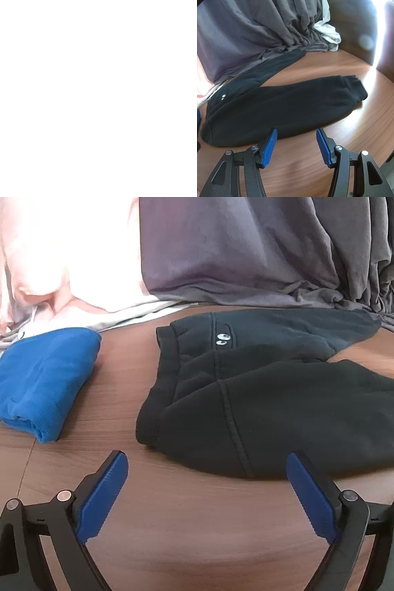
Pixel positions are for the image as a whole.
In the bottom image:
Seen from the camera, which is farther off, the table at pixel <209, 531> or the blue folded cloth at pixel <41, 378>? blue folded cloth
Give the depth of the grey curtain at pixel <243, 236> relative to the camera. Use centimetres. 33.5
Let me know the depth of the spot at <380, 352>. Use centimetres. 31.9
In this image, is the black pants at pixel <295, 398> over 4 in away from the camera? Yes.
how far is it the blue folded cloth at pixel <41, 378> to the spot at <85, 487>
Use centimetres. 22.1
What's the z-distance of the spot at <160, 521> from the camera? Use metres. 0.162
